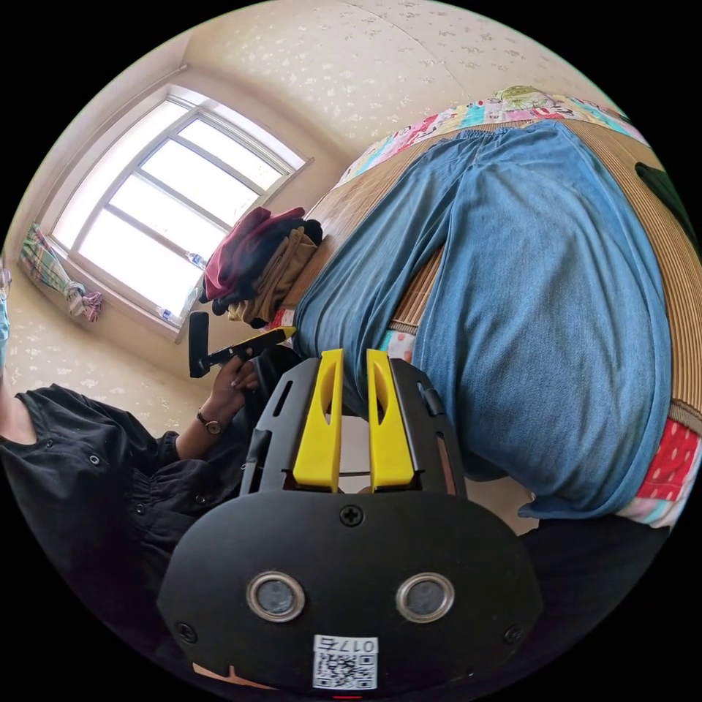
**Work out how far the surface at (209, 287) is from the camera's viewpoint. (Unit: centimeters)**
50.8

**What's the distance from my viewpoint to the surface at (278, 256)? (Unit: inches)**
18.8

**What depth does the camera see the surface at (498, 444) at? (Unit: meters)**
0.124

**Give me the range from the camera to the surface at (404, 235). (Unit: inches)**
9.8

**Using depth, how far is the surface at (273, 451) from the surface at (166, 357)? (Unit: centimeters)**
175.4

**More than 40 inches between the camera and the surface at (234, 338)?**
Yes.

